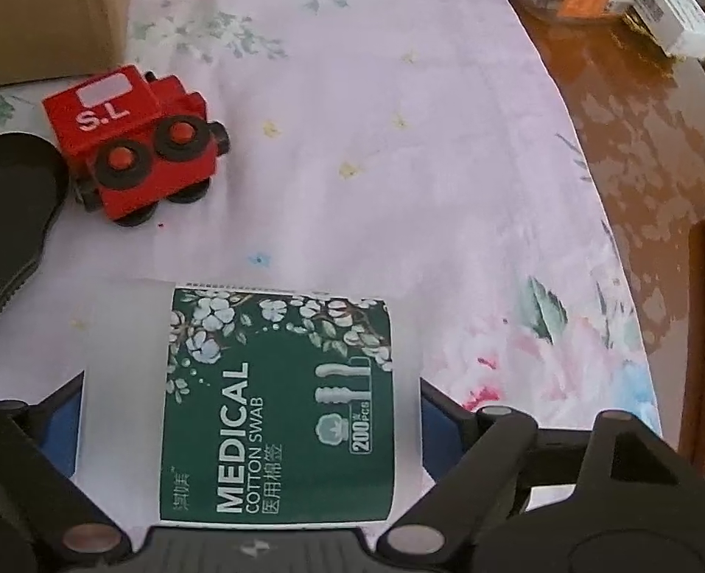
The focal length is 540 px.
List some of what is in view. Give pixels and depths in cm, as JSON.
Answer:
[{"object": "red toy train", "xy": [134, 138], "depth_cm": 16.0}, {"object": "cotton swab tub", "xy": [267, 403], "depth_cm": 11.4}]

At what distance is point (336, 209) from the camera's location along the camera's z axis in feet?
0.642

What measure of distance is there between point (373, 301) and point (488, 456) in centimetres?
5.5

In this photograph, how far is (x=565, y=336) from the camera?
7.98 inches

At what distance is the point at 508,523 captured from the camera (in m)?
0.062

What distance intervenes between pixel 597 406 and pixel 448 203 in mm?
99

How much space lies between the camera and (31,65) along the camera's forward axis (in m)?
0.169

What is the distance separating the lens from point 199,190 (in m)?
0.181

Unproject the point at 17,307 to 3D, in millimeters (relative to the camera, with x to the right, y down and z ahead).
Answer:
(-107, 8, 154)

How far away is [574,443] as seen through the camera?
89 millimetres

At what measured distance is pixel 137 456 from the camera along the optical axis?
0.342 ft

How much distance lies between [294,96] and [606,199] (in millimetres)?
150

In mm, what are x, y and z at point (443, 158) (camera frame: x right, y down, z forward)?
(38, -51, 217)

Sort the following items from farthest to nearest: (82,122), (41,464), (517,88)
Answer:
(517,88) → (82,122) → (41,464)

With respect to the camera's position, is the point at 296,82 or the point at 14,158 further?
the point at 296,82

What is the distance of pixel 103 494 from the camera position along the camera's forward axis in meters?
0.101

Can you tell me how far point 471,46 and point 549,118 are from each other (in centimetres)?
5.2

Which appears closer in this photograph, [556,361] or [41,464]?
[41,464]
